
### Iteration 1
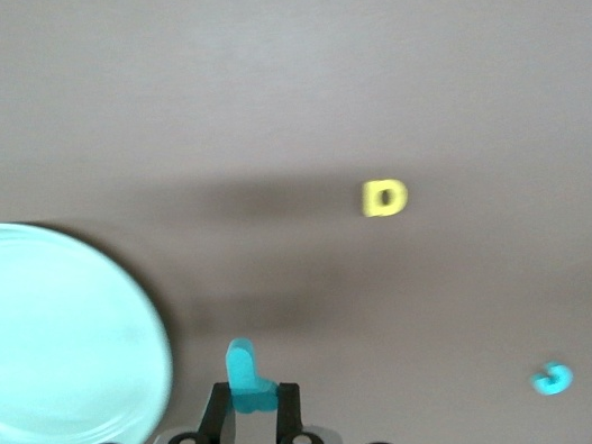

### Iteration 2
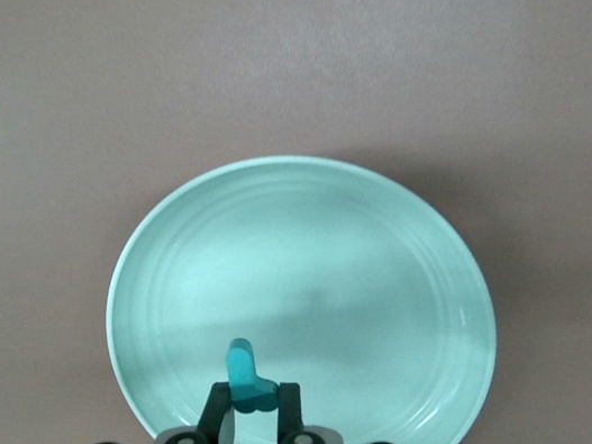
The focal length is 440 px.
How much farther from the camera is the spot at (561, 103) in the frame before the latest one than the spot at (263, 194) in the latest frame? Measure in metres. 0.078
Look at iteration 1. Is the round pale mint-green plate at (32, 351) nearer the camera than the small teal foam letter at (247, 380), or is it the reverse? small teal foam letter
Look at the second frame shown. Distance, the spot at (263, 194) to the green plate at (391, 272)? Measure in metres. 0.076
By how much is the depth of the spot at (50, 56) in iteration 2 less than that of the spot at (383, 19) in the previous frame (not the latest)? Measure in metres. 0.055
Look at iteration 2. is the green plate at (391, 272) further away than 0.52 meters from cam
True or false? False
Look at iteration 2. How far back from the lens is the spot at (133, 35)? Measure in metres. 0.214
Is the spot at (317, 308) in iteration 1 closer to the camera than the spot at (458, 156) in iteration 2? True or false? False
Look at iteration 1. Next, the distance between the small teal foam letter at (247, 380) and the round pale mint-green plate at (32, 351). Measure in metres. 0.240
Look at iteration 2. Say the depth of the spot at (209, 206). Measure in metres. 0.216
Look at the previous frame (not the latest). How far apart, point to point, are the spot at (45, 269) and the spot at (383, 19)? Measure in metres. 0.273
